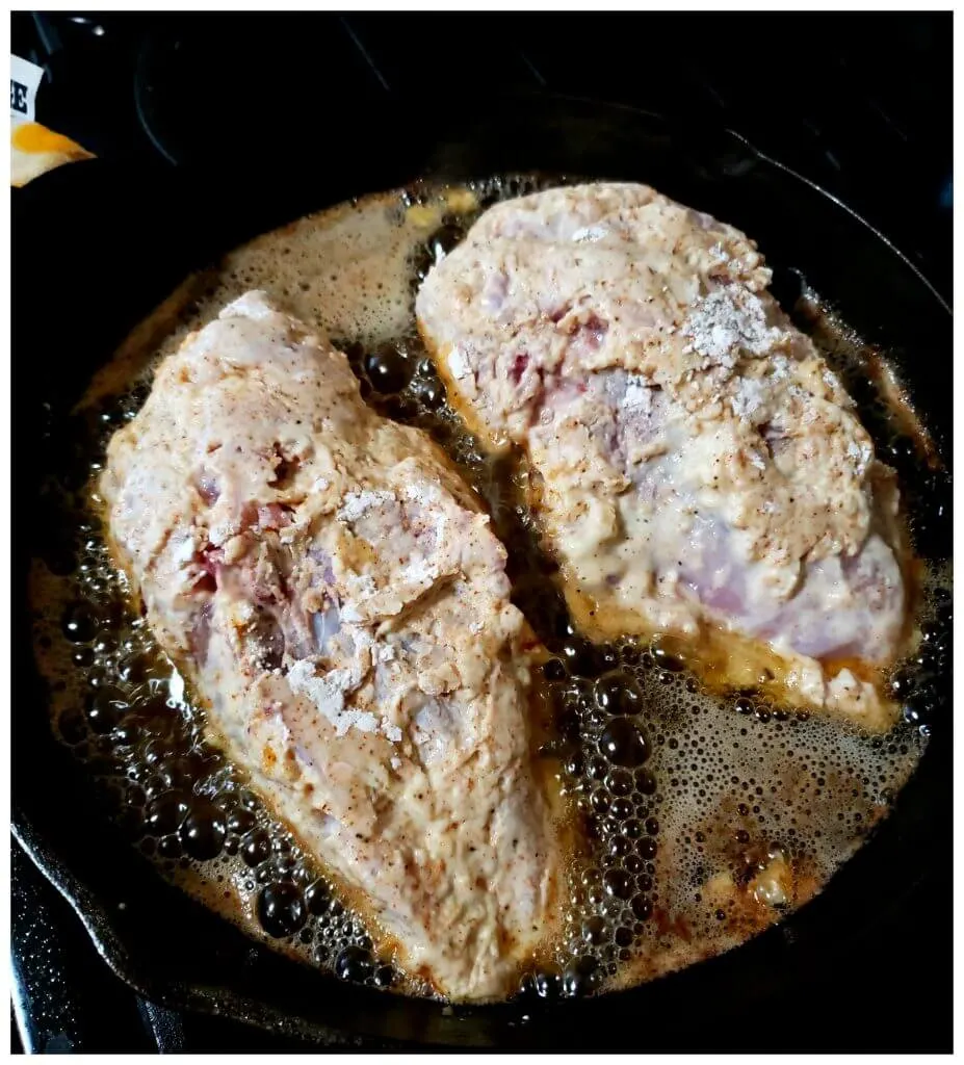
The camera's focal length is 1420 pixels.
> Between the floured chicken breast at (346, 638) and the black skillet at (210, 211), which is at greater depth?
the black skillet
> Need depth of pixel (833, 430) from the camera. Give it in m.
about 0.390m
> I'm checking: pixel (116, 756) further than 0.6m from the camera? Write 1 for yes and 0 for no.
0
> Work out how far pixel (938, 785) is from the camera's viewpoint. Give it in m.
about 0.389m
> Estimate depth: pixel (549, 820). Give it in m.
about 0.376m
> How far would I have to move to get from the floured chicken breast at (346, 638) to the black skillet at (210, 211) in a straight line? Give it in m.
about 0.154m
